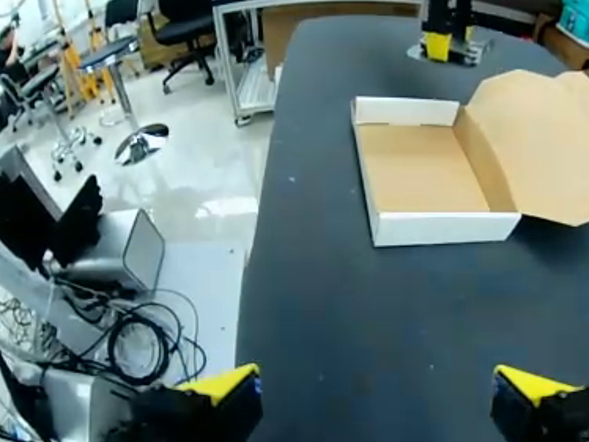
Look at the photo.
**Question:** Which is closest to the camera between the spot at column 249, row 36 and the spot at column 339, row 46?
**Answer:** The spot at column 339, row 46

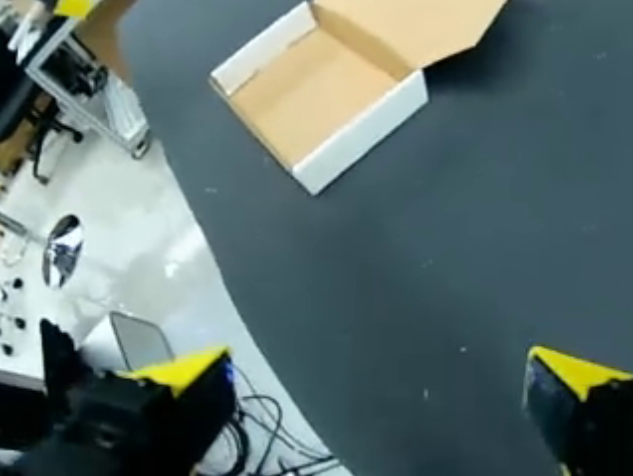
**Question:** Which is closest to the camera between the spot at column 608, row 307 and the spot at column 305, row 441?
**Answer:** The spot at column 608, row 307

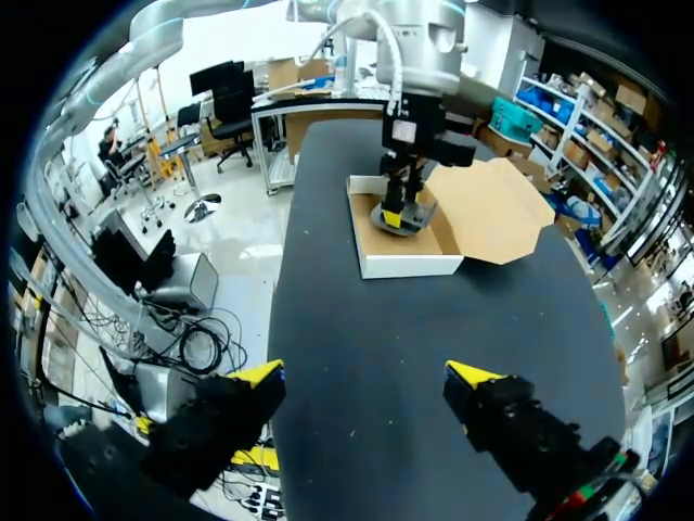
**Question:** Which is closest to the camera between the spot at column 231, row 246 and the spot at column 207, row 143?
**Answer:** The spot at column 231, row 246

